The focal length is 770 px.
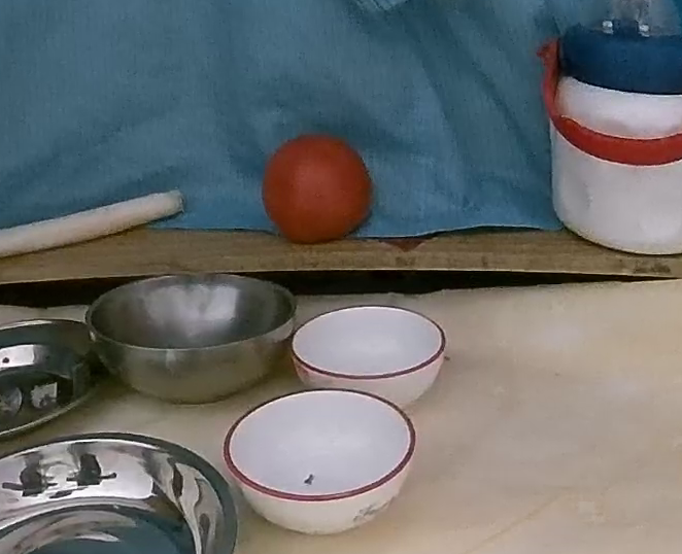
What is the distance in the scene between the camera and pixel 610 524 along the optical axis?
318 millimetres

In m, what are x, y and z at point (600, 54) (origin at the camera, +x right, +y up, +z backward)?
(0.154, 0.134, -0.414)

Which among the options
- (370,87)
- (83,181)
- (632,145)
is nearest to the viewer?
(632,145)

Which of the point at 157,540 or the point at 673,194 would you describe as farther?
the point at 673,194

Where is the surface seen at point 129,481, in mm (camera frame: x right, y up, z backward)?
(-100, -97, -341)

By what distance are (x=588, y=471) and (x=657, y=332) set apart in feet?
0.408

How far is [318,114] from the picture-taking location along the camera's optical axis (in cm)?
50.5

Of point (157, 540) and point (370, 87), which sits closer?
point (157, 540)

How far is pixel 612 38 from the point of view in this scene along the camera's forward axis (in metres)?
0.405

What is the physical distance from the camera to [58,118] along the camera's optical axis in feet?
1.749

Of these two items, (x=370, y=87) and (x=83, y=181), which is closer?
(x=370, y=87)

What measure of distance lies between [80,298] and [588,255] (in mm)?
363

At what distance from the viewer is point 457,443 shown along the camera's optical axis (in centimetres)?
38.4

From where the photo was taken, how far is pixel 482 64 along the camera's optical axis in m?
0.504

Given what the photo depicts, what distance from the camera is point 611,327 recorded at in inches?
17.70

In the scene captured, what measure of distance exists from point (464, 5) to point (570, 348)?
230 millimetres

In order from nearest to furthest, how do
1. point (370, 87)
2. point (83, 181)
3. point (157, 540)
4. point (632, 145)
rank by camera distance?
point (157, 540)
point (632, 145)
point (370, 87)
point (83, 181)

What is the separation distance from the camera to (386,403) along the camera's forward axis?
36.2 cm

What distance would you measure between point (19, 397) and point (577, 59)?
1.333 feet

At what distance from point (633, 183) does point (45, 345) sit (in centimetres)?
39.3

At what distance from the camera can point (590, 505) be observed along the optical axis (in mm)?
332

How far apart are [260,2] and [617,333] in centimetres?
29.9

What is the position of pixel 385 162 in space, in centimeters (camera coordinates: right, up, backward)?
(3.2, 7.9, -51.6)
